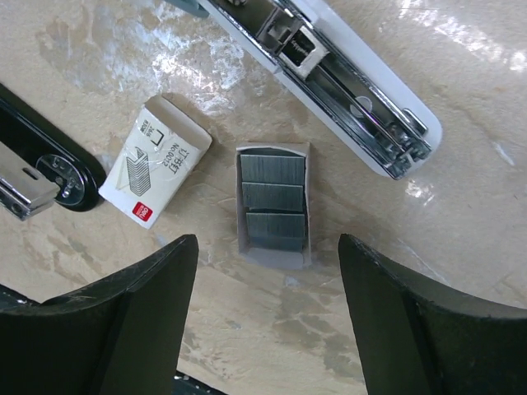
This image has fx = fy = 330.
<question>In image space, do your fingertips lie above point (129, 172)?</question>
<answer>No</answer>
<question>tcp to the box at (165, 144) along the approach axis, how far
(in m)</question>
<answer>0.023 m</answer>
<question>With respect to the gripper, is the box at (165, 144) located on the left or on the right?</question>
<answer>Left</answer>
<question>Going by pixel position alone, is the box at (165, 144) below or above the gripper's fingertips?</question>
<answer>Above</answer>
